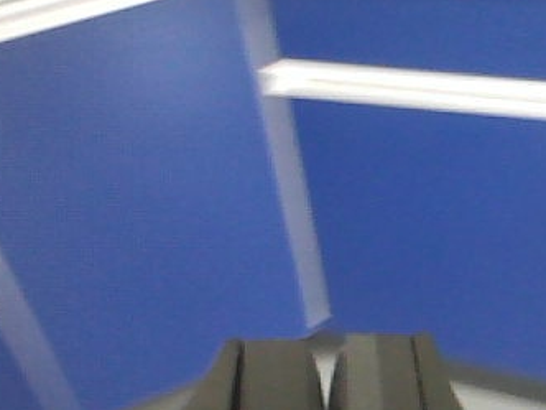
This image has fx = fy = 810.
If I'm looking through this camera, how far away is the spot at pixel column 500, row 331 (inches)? around 39.7 in
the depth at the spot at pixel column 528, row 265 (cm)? around 92.4 cm
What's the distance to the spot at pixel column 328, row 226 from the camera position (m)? around 1.019 m
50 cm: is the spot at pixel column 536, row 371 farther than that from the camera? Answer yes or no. yes
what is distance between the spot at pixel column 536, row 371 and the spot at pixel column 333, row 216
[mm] around 330 mm
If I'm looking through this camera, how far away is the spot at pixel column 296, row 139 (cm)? around 95.3 cm
